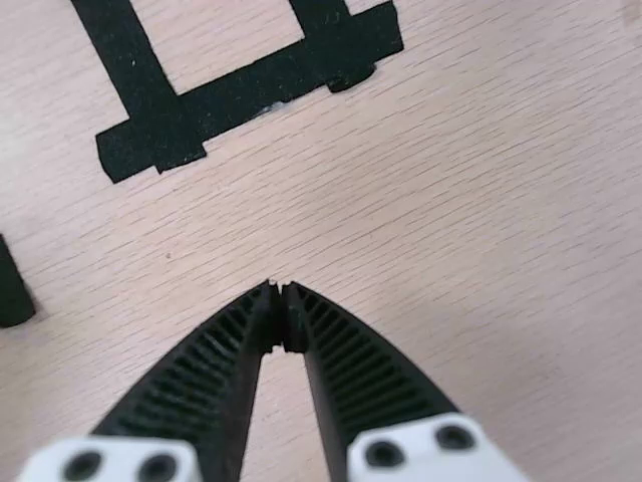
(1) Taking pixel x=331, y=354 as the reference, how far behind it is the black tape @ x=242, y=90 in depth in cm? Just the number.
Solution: 6.1
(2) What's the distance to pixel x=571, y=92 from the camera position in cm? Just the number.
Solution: 16.8
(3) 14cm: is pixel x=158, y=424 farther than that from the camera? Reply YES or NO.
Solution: NO
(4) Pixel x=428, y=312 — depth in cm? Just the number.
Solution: 16.8
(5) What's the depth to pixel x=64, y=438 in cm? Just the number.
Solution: 16.5
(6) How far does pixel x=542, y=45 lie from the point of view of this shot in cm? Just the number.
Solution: 16.7
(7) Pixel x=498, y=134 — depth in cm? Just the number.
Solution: 16.7
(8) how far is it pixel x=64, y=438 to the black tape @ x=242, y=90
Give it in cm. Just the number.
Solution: 14.1
